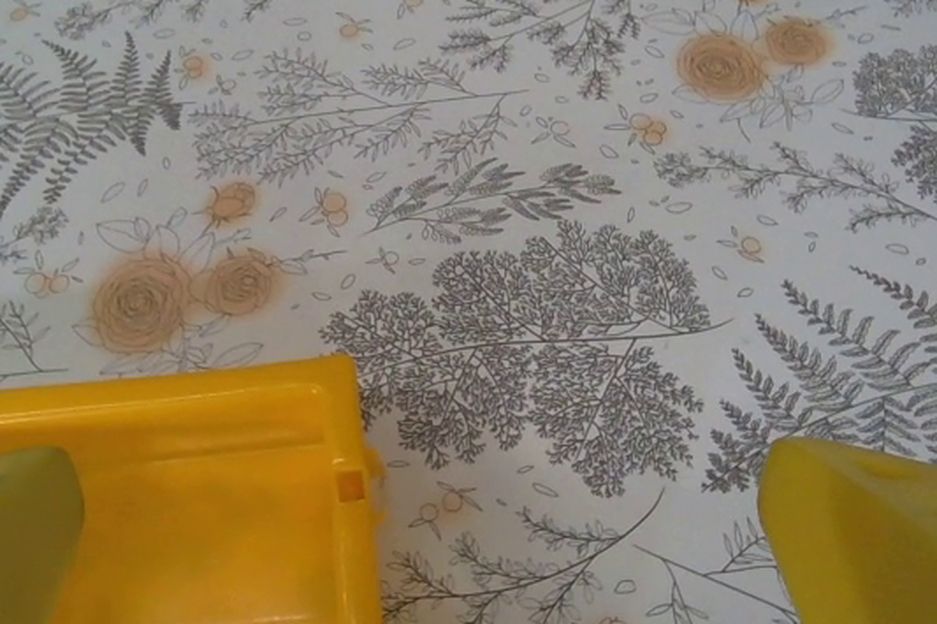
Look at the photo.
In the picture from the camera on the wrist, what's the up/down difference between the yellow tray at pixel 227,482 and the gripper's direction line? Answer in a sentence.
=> Seen from the wrist camera, the yellow tray at pixel 227,482 sits off the gripper axis vertically, at 0.121 meters down.
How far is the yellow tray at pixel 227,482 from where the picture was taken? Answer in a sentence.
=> In this image, the depth of the yellow tray at pixel 227,482 is roughly 0.247 meters.
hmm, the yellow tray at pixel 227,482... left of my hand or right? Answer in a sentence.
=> To line up with the yellow tray at pixel 227,482, the gripper must shift left.
